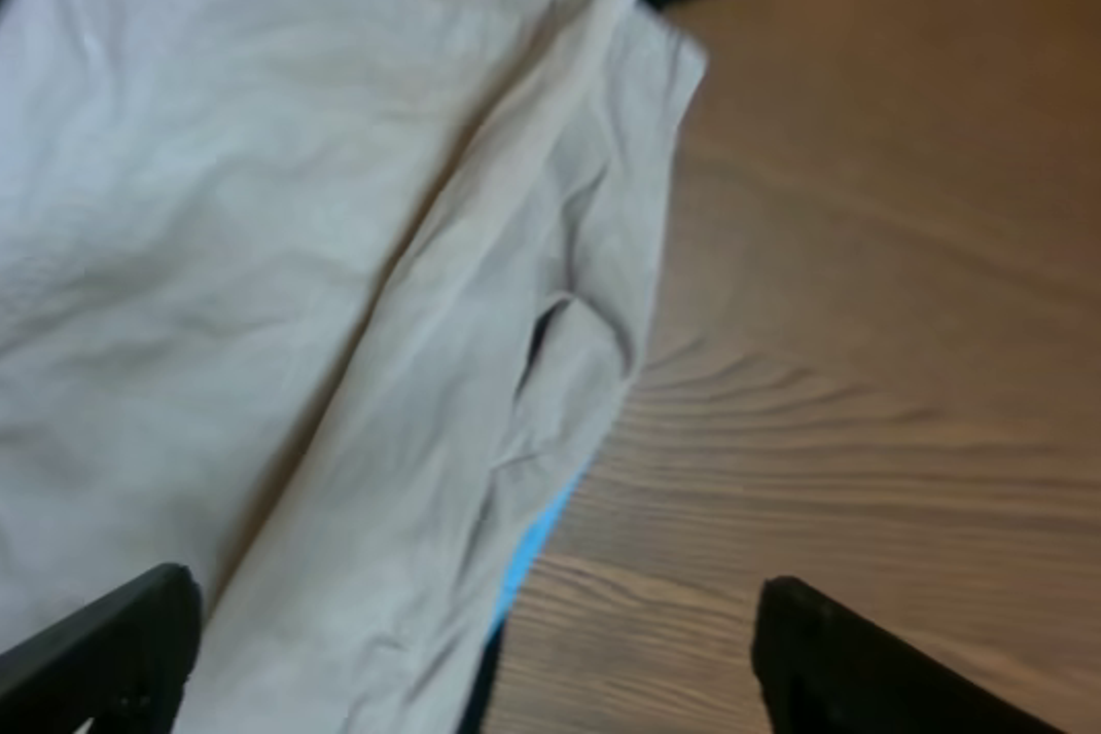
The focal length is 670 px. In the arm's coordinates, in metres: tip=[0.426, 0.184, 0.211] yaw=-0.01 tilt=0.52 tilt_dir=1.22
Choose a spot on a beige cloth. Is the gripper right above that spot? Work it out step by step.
Beige cloth: at (254, 208)
Going straight down, the gripper lands at: (400, 468)
Offset right in the image ≈ -0.056 m
Offset up in the image ≈ 0.095 m
Image right, in the arm's axes = (cos(yaw), sin(yaw)) = (cos(-0.01), sin(-0.01)) = (1.000, -0.010)
Image up, in the arm's axes = (-sin(yaw), cos(yaw)) = (0.010, 1.000)
Move = offset right * image right + offset up * image up = -0.056 * (1.000, -0.010) + 0.095 * (0.010, 1.000) = (-0.055, 0.096) m
Goal = tip + move = (0.426, 0.184) + (-0.055, 0.096) = (0.371, 0.280) m
Length of the move = sqrt((-0.055)^2 + 0.096^2) = 0.111 m
Lined up (within 0.02 m)? 0.111 >= 0.02, so no
